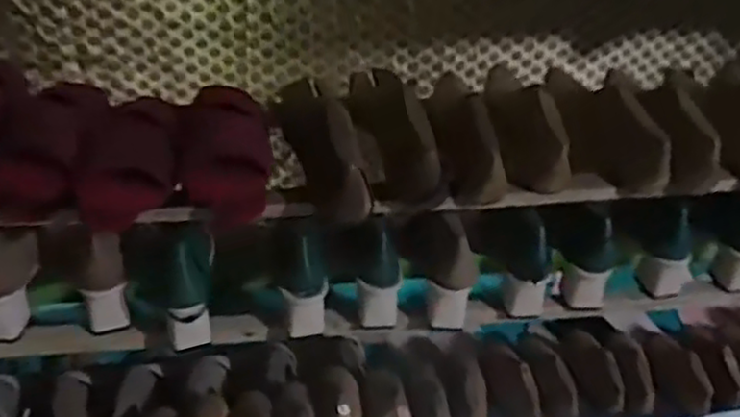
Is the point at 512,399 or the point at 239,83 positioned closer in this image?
the point at 512,399

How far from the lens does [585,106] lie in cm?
89.2

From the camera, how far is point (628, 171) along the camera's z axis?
84.0 cm

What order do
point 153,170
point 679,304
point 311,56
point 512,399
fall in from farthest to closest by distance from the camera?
1. point 679,304
2. point 311,56
3. point 512,399
4. point 153,170

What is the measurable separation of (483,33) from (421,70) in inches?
4.22

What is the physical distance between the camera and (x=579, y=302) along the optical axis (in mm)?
910

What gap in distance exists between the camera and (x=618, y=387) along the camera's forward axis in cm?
90.8

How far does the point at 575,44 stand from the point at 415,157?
0.485 meters

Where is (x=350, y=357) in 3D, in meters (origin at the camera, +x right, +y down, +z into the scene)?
(-0.027, 0.206, 0.981)

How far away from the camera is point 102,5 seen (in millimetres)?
940

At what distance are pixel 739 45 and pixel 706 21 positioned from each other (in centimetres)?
8.5

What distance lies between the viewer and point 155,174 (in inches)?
27.02

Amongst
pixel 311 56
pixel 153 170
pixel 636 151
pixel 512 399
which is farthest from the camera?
pixel 311 56

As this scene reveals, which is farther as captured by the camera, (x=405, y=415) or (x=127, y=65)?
(x=127, y=65)

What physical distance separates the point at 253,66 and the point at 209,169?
34.0 cm

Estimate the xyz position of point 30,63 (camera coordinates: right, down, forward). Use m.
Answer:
(-0.467, -0.199, 0.975)

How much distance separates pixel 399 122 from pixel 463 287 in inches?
8.82

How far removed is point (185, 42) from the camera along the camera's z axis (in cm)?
99.1

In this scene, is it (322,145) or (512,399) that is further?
(512,399)

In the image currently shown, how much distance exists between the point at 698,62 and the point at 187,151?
33.39 inches

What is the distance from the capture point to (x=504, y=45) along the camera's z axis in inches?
42.05

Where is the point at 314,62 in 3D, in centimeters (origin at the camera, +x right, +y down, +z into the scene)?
(-8.0, -21.0, 102.3)

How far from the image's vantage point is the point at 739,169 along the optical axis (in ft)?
2.946
